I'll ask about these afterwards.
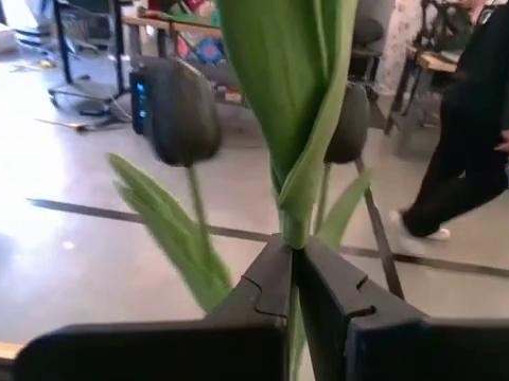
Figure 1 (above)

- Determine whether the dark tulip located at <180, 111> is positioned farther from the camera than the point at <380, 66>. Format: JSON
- {"result": false}
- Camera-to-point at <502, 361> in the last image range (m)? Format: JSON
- {"result_m": 0.04}
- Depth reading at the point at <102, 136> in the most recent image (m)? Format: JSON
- {"result_m": 2.77}
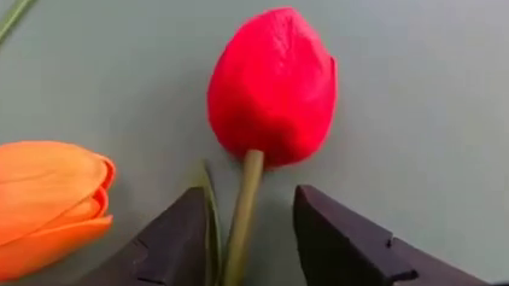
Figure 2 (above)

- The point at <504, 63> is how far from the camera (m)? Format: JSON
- {"result_m": 0.12}
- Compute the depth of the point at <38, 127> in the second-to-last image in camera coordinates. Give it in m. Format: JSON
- {"result_m": 2.78}
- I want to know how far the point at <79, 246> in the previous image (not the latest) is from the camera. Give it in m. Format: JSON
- {"result_m": 1.72}
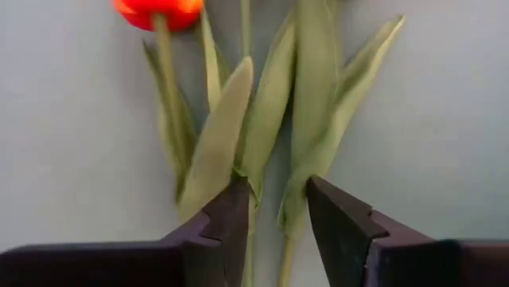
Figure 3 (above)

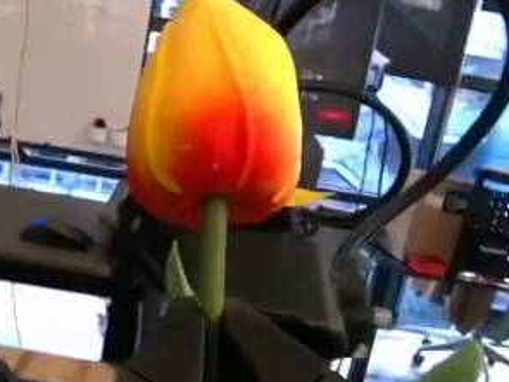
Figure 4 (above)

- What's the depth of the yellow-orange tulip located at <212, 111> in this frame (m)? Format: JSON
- {"result_m": 0.10}
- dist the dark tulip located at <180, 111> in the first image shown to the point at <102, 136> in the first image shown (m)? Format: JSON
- {"result_m": 2.90}
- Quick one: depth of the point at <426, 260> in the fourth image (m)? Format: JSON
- {"result_m": 2.24}
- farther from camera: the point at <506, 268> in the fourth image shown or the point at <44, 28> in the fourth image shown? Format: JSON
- {"result": "point at <44, 28> in the fourth image shown"}
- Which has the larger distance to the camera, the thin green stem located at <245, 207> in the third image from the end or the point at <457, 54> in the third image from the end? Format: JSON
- {"result": "point at <457, 54> in the third image from the end"}
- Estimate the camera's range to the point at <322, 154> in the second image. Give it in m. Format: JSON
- {"result_m": 0.11}
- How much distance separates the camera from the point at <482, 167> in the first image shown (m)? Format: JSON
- {"result_m": 1.49}
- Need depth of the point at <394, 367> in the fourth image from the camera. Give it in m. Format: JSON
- {"result_m": 3.22}
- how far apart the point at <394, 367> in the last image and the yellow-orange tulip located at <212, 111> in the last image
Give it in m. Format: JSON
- {"result_m": 3.37}
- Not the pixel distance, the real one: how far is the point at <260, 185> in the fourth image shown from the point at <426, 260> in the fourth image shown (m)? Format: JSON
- {"result_m": 2.25}
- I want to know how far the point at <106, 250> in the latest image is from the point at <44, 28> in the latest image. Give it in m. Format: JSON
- {"result_m": 2.28}
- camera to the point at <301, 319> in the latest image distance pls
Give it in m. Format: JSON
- {"result_m": 0.16}
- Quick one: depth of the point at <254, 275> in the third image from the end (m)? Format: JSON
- {"result_m": 0.10}
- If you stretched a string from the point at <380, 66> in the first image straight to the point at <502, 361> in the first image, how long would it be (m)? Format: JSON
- {"result_m": 5.06}
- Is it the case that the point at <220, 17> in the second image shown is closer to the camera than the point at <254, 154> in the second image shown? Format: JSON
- {"result": false}
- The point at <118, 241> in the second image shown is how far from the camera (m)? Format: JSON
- {"result_m": 0.10}
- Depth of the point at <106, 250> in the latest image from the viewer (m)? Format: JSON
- {"result_m": 0.94}
